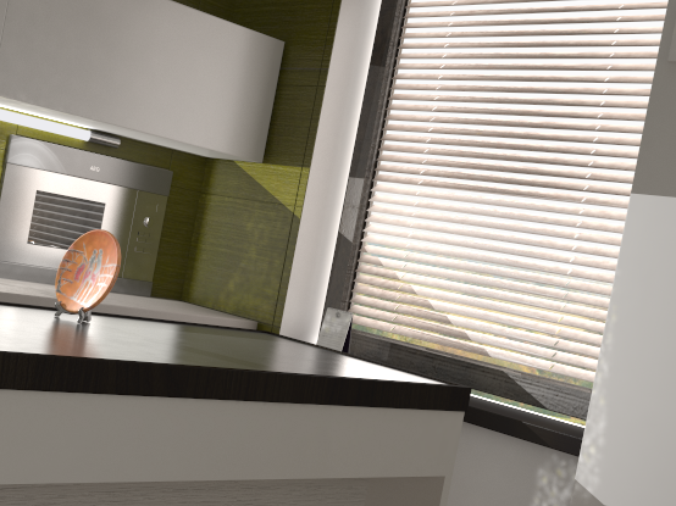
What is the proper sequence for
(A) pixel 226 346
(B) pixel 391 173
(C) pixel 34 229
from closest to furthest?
(A) pixel 226 346 < (C) pixel 34 229 < (B) pixel 391 173

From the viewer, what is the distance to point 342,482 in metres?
2.39

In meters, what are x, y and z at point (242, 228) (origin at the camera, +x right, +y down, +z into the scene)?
(-0.34, -0.09, 3.85)

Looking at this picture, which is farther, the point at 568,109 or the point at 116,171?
the point at 568,109

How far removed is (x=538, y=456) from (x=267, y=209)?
1.35 metres

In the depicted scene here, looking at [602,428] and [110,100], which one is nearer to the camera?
[602,428]

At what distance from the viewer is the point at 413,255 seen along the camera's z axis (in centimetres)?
356

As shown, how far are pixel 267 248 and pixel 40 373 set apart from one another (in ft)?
7.20

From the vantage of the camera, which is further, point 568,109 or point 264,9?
point 568,109

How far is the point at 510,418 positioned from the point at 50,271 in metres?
1.63

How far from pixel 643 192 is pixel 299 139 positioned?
1.36 metres

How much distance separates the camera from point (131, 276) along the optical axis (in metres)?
3.85

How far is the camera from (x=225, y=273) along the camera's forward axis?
3.88 metres

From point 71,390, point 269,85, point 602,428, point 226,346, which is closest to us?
point 71,390

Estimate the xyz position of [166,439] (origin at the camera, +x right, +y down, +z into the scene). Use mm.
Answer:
(-282, 307, 1761)

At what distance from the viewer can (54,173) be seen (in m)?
3.57

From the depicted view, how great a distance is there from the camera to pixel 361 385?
6.82ft

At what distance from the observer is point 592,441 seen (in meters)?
2.69

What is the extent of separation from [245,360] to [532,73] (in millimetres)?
10642

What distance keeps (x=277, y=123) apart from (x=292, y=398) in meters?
1.98

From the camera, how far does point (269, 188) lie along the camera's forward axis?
378 centimetres

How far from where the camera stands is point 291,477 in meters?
1.98

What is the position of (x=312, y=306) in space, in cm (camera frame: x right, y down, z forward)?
(-9, 19, 375)
